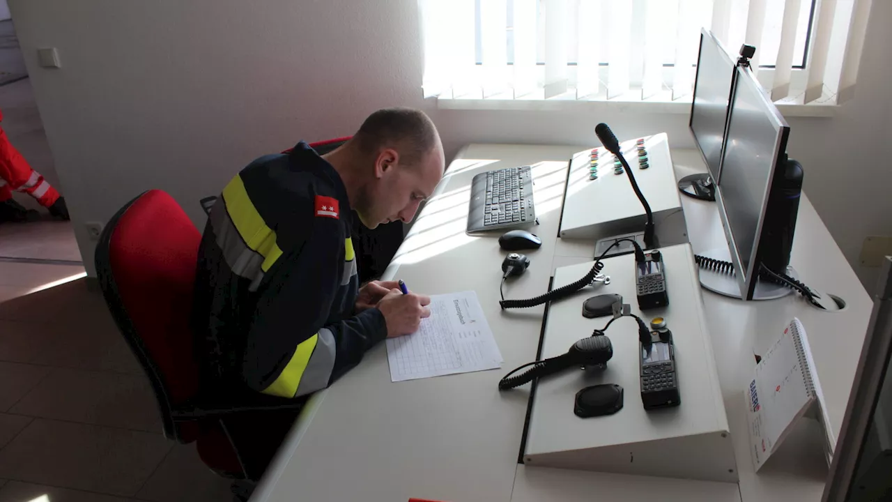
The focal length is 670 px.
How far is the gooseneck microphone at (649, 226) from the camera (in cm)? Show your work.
Edge pixels: (600, 122), (655, 246)
Real size parallel to the image plane ≈ 31.5 cm
Size in the image = √((655 − 600)² + (246 − 122)²) = 136 px
Distance from the camera = focal length × real size ÷ size in the image = 670 × 31.5 ÷ 136 = 155.2 cm
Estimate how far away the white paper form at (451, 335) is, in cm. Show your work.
Edge pixels: (385, 347), (492, 333)
Real size parallel to the image plane ≈ 20.9 cm
Size in the image = √((492 − 385)² + (347 − 333)²) = 108 px
Distance from the camera = focal length × real size ÷ size in the image = 670 × 20.9 ÷ 108 = 129.7 cm
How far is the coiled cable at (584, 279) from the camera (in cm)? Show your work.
Edge pixels: (504, 309), (635, 241)
Real size parallel to the image plane ≈ 30.4 cm
Size in the image = √((635 − 504)² + (309 − 241)²) = 148 px
Distance from the camera = focal length × real size ÷ size in the image = 670 × 30.4 ÷ 148 = 137.6 cm
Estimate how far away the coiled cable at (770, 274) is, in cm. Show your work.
Edge pixels: (694, 255), (821, 297)
Real size parallel to the image plane ≈ 28.1 cm
Size in the image = √((821 − 694)² + (297 − 255)²) = 134 px
Distance from the camera = focal length × real size ÷ size in the image = 670 × 28.1 ÷ 134 = 140.5 cm
